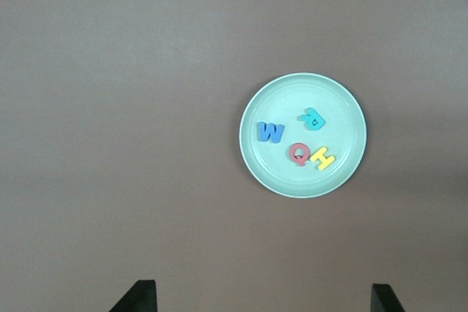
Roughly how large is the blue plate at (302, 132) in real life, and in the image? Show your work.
Actual span ≈ 19.8 cm
Edge pixels: (240, 135), (366, 135)
Span in pixels = 366 - 240 = 126 px
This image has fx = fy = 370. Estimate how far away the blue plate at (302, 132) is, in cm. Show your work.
Depth = focal length × actual span / span in pixels = 370 × 19.8 / 126 = 58.1 cm
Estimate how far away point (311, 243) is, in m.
0.64
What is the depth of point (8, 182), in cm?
60.4
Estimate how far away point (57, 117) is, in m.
0.58
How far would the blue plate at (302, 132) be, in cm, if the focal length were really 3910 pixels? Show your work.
Depth = focal length × actual span / span in pixels = 3910 × 19.8 / 126 = 614.4 cm
